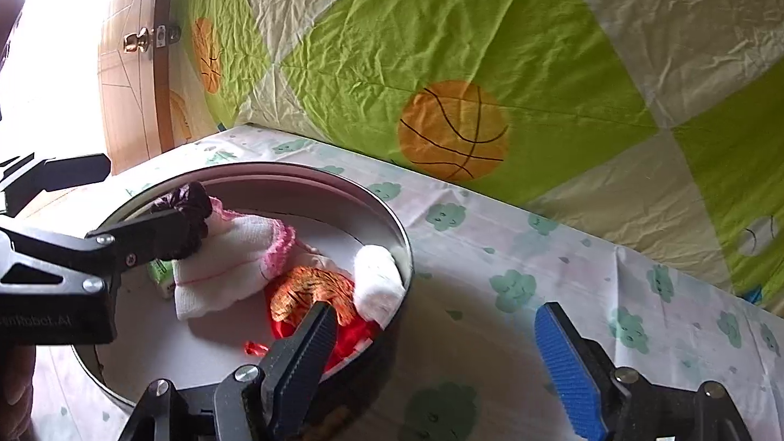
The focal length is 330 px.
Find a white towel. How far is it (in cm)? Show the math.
Pixel: (378, 294)
Edges: (354, 287), (403, 286)
Span in the image = sqrt((403 - 354)**2 + (287 - 286)**2) = 49 px
Actual span ~ 3.1 cm
Depth = focal length * actual span / span in the image = 330 * 3.1 / 49 = 20.9 cm
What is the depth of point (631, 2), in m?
0.25
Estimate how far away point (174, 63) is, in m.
0.58
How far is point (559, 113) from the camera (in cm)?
34.4
